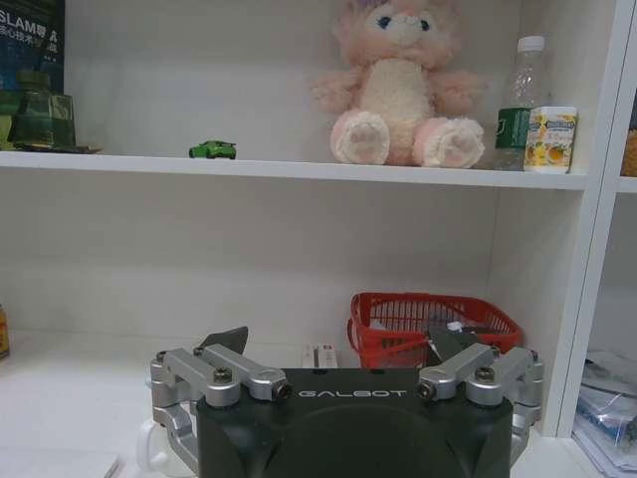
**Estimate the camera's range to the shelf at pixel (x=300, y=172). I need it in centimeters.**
46.5 cm from the camera.

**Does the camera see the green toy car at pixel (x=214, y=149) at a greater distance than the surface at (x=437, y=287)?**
nope

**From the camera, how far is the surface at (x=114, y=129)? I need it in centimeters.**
The surface at (x=114, y=129) sits about 69.7 cm away.

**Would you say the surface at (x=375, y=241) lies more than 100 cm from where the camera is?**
nope

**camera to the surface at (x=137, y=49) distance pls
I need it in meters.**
I'd say 0.668 m.

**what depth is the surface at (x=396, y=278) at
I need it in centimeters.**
Approximately 73.3 cm.

